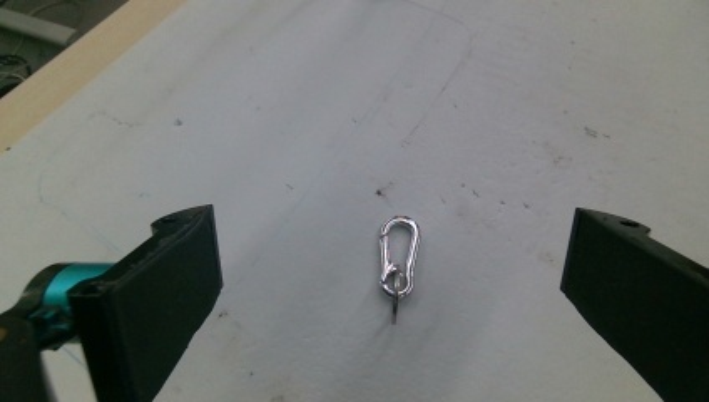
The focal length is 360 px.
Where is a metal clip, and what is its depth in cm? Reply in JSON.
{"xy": [392, 270], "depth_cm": 20.6}
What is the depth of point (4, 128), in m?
0.29
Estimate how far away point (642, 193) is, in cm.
22.0
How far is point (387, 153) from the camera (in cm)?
24.1
